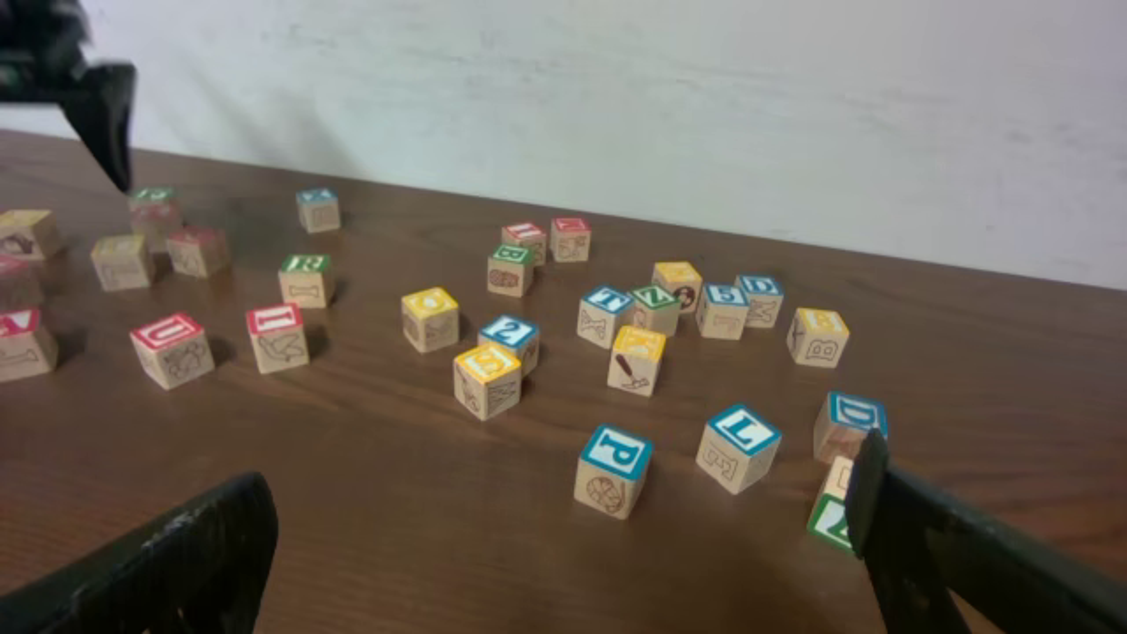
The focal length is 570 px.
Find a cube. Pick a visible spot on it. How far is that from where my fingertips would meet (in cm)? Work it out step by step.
Where the fingertips would meet: pixel (556, 524), depth ≈ 9.5 cm
Cube: pixel (742, 441), depth ≈ 30.2 cm
Ahead = object depth − fingertip depth = 30.2 − 9.5 = 20.7 cm
Right of the fingertips ≈ 9.8 cm
Down from the fingertips ≈ 3.2 cm
Total distance = √(ahead² + right² + down²) = √(20.7² + 9.8² + 3.2²) = 23.1 cm
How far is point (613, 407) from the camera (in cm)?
36.2
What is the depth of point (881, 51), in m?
0.499
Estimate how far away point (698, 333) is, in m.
0.440
